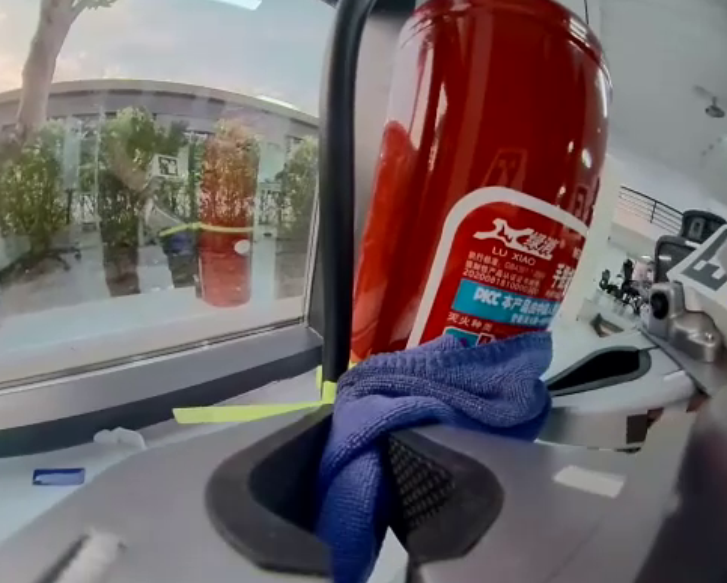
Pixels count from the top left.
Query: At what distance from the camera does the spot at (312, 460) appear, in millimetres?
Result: The spot at (312, 460) sits about 77 millimetres away.
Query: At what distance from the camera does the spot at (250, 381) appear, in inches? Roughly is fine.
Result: Approximately 12 inches.
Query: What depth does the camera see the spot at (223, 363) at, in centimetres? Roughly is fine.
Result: Around 28 centimetres.
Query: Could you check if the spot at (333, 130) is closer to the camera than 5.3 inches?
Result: Yes
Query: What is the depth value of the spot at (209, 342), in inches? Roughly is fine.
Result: It's about 12 inches away.
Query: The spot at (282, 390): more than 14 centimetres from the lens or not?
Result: Yes
